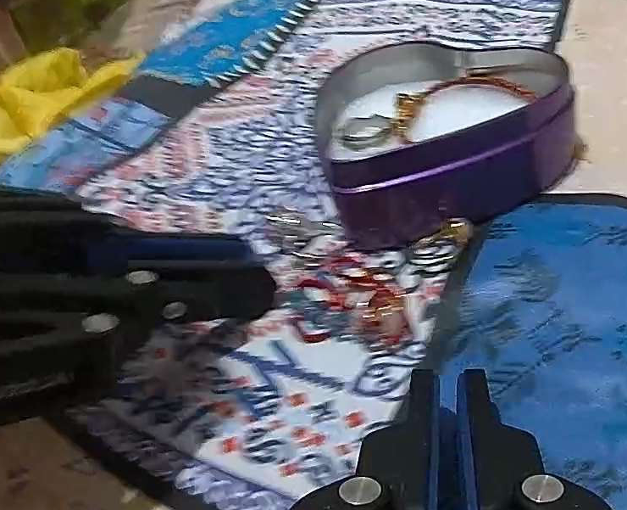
Operator: How far is the point at [44, 305] from me, looking through this camera?
Robot: About 0.117 m.
Operator: The point at [13, 386]: more than 0.2 m from the lens or not? Yes or no?
Robot: No.
Operator: Range to the point at [204, 25]?
Robot: About 0.355 m.
Operator: Q: distance between the point at [13, 386] and the point at [204, 25]?
Robot: About 0.327 m.
